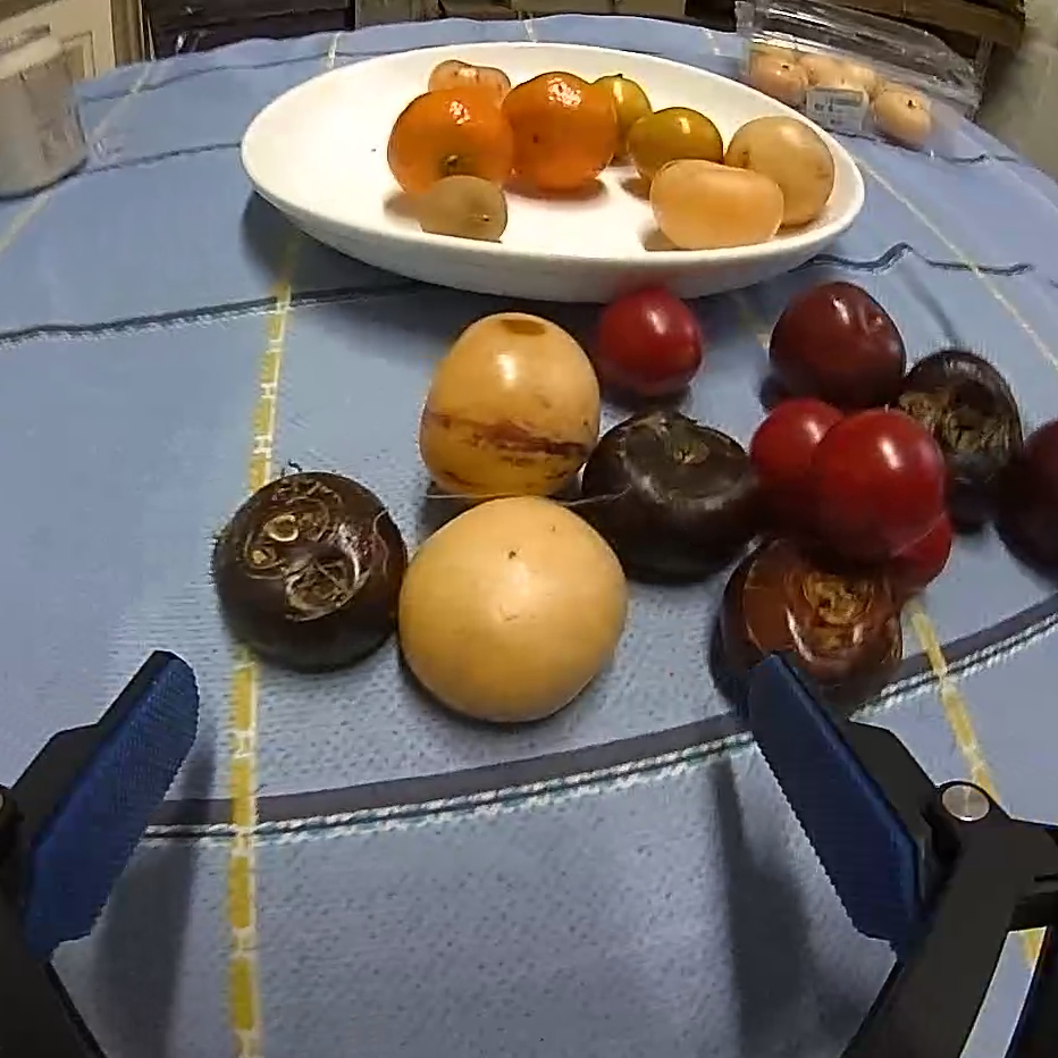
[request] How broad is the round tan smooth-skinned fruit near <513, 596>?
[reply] 43 mm
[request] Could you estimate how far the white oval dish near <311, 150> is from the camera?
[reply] 279 mm
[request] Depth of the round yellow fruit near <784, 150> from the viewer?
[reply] 229 mm
